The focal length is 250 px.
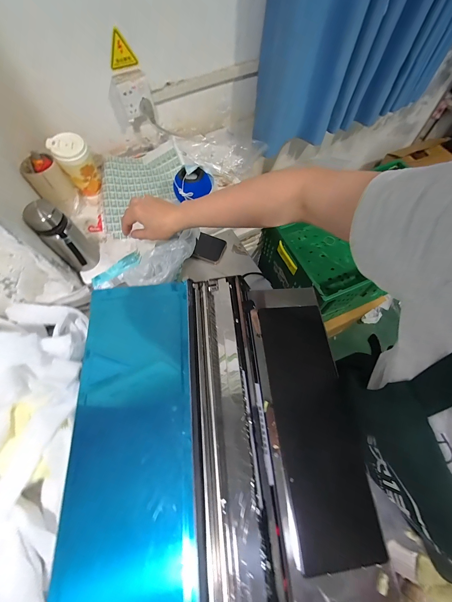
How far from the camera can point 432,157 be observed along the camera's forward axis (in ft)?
4.577

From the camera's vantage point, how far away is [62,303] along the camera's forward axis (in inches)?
24.60

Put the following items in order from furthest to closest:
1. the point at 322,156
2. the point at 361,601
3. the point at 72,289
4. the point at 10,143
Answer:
the point at 322,156
the point at 10,143
the point at 72,289
the point at 361,601

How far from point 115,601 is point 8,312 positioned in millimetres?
552

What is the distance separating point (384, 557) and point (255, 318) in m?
0.390

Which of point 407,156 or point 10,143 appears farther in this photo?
point 407,156

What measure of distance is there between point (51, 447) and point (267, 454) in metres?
0.357

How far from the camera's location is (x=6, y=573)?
1.309 ft

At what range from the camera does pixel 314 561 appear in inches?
13.16

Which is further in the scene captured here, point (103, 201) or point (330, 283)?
point (330, 283)

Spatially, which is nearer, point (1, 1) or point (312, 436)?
point (312, 436)

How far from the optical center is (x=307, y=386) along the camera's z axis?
18.66 inches

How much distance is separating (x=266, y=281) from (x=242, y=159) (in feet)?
1.289

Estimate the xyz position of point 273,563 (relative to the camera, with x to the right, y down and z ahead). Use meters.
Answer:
(0.057, 0.319, 0.303)

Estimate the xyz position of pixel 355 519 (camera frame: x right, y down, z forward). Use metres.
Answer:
(0.189, 0.321, 0.365)

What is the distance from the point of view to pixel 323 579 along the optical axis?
328 millimetres

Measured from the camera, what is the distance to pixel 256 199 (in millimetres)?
373

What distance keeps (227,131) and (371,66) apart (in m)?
0.536

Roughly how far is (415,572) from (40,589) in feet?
1.938

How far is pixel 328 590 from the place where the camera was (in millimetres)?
325

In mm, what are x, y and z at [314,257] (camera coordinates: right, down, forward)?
(353, -174, 992)

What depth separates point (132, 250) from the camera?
67.0cm

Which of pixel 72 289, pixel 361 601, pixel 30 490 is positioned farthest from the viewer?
pixel 72 289
